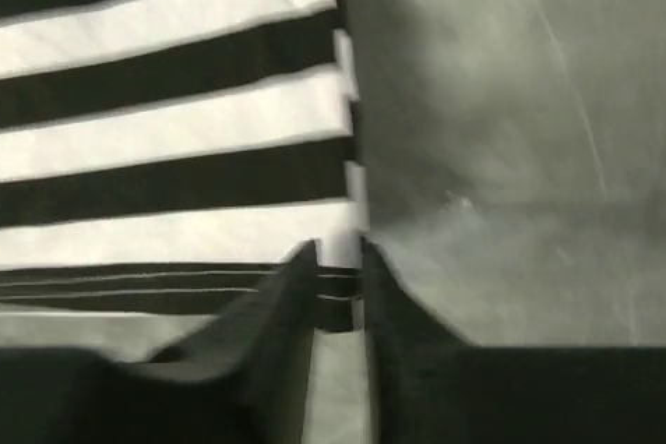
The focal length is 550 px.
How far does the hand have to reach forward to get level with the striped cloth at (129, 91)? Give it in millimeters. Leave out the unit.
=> 87
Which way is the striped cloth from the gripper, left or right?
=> left
